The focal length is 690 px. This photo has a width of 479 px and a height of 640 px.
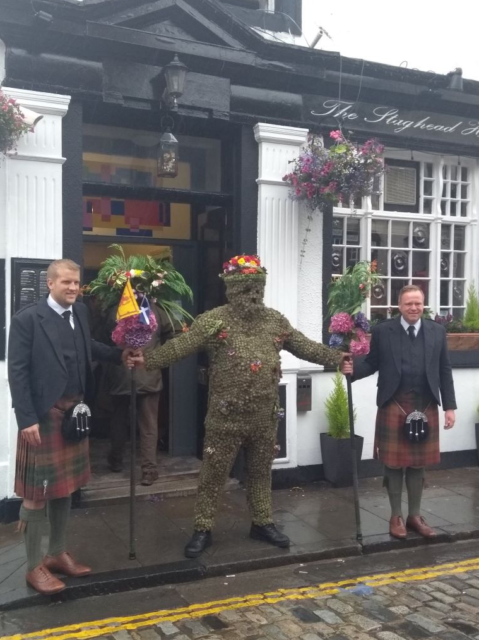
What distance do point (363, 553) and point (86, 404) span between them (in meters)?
2.50

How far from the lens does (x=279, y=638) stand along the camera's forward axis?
158 inches

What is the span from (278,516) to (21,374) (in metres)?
2.87

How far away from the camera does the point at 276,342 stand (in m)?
5.31

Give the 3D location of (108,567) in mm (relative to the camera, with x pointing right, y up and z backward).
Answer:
(-931, -1763, -4917)

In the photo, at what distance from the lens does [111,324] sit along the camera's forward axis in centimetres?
692

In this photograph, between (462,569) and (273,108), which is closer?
(462,569)

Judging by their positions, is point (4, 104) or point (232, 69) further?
point (232, 69)

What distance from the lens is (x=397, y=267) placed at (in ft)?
27.1

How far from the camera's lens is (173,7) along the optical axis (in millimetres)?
6654

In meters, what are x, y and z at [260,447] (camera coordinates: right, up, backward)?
(0.16, -0.99, -5.34)

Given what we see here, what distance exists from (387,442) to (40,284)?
330 centimetres

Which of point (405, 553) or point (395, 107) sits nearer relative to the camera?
point (405, 553)

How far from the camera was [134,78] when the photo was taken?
21.6 ft

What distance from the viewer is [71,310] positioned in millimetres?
4810

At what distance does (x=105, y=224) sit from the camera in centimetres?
726

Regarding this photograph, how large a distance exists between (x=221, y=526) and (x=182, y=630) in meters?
1.77

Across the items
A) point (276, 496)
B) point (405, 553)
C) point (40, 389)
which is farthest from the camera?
point (276, 496)

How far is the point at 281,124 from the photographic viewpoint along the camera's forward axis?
7.19m

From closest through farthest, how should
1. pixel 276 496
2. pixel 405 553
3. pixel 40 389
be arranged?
pixel 40 389 < pixel 405 553 < pixel 276 496

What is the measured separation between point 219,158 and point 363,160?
160 centimetres

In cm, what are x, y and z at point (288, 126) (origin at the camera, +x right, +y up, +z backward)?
(51, 202, -720)

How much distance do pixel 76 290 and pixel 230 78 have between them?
11.1ft
